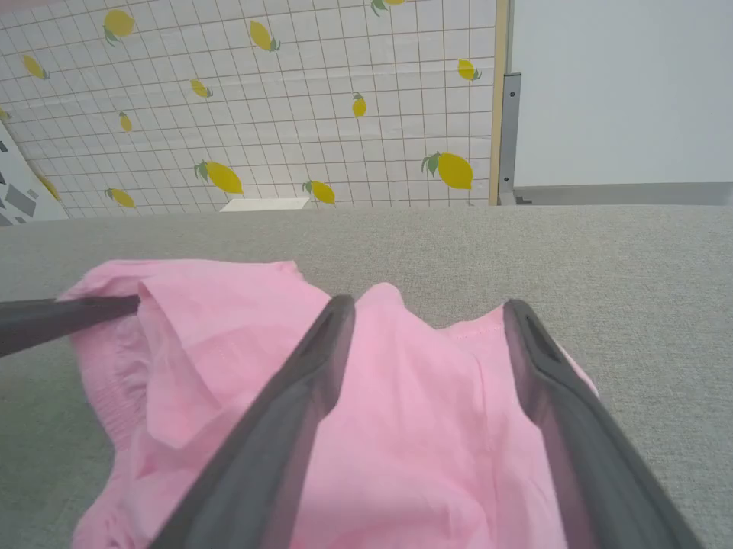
[request] what depth is the garment at (231, 329) at
In cm, please.
[reply] 19.7 centimetres
[request] Need to know the nearer one: the spot at (333, 162) or the spot at (721, 357).
[reply] the spot at (721, 357)
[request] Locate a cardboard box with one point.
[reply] I can't find the cardboard box in this picture.
[request] Checking: how far is the lemon-patterned partition at (270, 113) from my camera right now? In cm, please.
[reply] 88.3 centimetres
